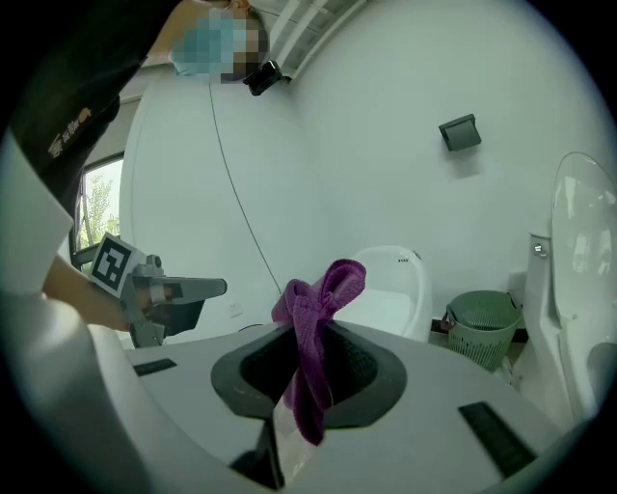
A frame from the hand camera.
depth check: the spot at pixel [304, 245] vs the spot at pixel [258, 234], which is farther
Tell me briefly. The more distant is the spot at pixel [304, 245].
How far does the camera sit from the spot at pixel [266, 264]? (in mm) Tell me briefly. The camera is 1011 millimeters from the spot at pixel [266, 264].
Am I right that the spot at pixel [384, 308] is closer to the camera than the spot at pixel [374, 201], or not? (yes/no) Yes
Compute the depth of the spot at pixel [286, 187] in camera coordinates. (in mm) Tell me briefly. Somewhere near 1144 millimeters.
